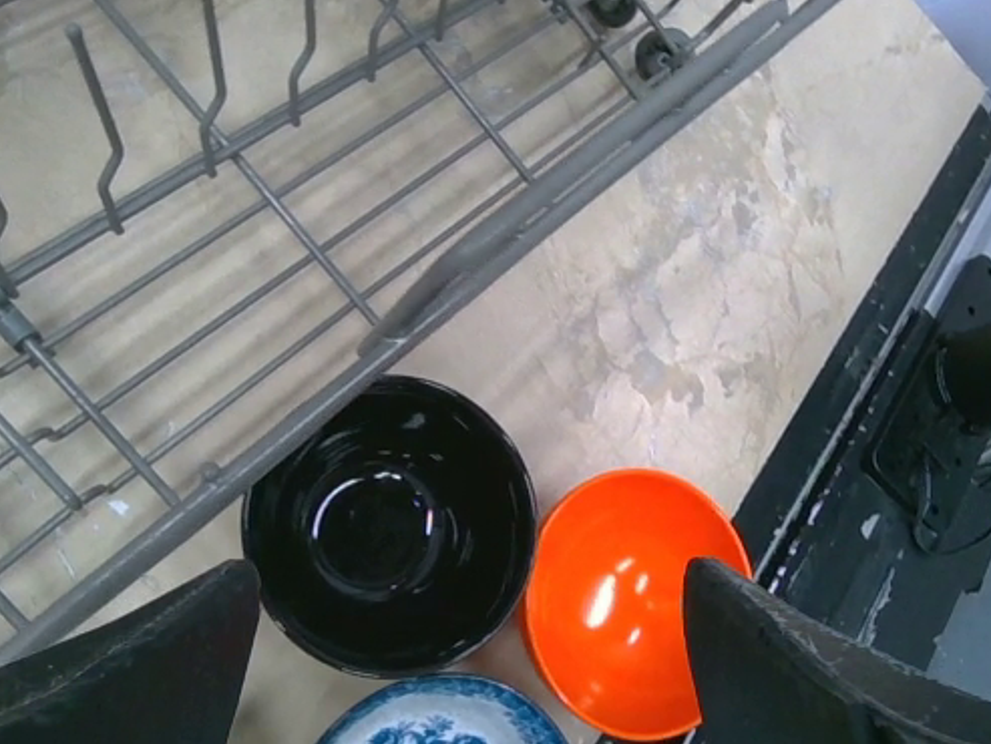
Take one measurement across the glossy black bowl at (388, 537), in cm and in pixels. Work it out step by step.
Real span ≈ 11.0 cm
Opposite edges: (287, 633), (511, 442)
Span in the image = √((511 - 287)² + (633 - 442)²) = 294 px
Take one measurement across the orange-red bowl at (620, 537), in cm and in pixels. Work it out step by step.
Real span ≈ 11.0 cm
Opposite edges: (586, 721), (673, 477)
Span in the image = √((673 - 586)² + (721 - 477)²) = 259 px
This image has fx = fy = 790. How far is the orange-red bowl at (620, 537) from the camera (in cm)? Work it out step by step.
Depth = focal length · real span / span in the image = 790 · 11.0 / 259 = 33.6 cm
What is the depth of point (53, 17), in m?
0.331
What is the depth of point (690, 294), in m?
0.441
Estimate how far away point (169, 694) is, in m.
0.108
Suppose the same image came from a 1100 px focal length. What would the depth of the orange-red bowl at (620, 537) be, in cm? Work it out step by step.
Depth = focal length · real span / span in the image = 1100 · 11.0 / 259 = 46.7 cm
